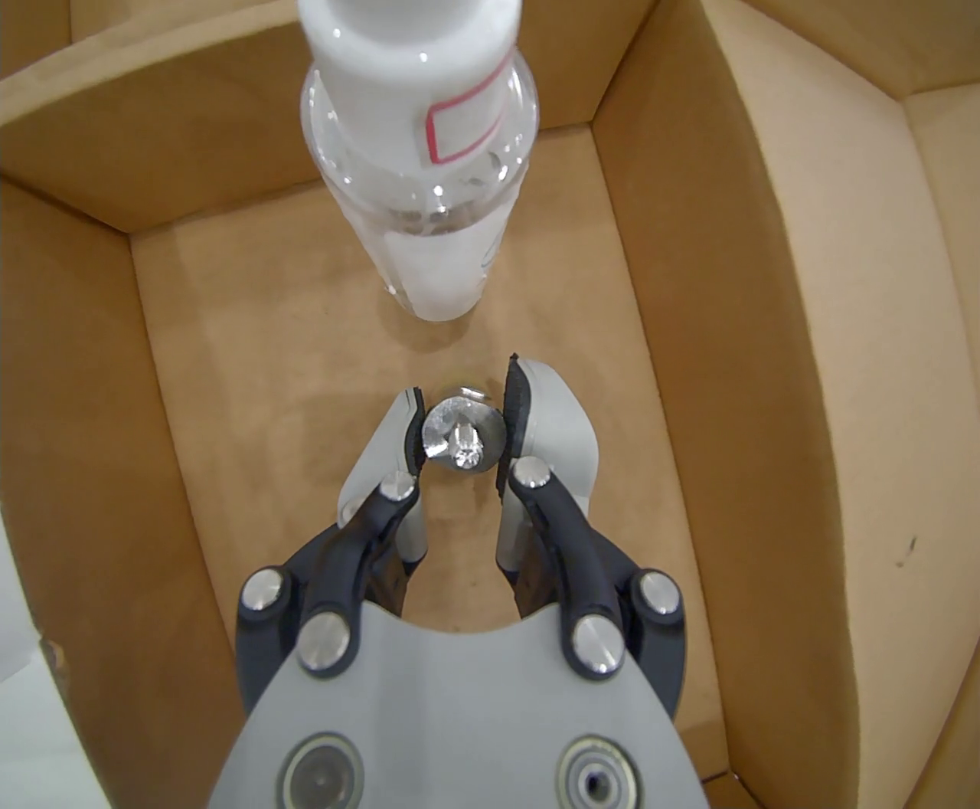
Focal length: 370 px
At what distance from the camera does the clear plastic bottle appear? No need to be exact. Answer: The camera's distance to the clear plastic bottle comes out to 4 centimetres.
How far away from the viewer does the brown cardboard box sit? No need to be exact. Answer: Along the camera's viewing axis, the brown cardboard box is 10 centimetres out.
